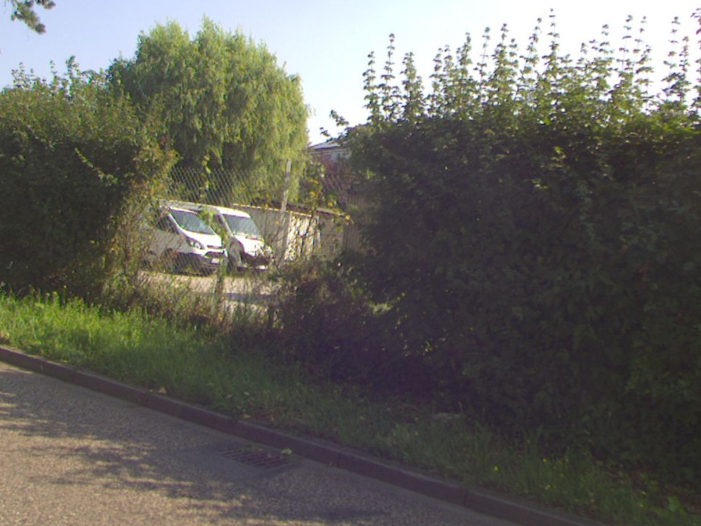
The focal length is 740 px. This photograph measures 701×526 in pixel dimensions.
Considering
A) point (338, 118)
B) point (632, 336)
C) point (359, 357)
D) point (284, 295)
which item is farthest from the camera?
point (284, 295)

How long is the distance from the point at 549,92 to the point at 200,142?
91.8ft

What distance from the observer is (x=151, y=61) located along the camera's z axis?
1258 inches

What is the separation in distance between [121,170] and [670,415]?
24.1 feet

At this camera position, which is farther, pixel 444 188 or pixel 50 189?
pixel 50 189

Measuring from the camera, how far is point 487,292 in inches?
239

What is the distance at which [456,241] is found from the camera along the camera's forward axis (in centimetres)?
625

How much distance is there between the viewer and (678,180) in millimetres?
5323

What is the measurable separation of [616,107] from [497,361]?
7.27ft

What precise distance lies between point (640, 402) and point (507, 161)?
2119 millimetres

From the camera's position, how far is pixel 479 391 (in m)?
6.32

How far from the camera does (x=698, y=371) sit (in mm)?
5169

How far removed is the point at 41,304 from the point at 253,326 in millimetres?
2911

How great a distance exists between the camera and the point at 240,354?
302 inches

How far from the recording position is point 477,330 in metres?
6.48

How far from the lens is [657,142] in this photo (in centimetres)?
559

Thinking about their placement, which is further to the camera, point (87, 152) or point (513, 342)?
point (87, 152)

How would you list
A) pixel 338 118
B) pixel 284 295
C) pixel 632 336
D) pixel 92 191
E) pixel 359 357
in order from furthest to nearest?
pixel 92 191 > pixel 284 295 > pixel 359 357 > pixel 338 118 > pixel 632 336

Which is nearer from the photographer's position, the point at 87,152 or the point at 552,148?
the point at 552,148

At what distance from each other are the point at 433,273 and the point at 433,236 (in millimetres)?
325

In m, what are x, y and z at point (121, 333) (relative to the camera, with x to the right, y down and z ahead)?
(-2.36, 0.70, 7.68)

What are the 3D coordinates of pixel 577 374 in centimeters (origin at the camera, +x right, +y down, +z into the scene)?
(182, 86, 585)

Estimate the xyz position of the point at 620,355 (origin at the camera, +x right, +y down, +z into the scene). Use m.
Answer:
(2.07, 0.68, 5.61)
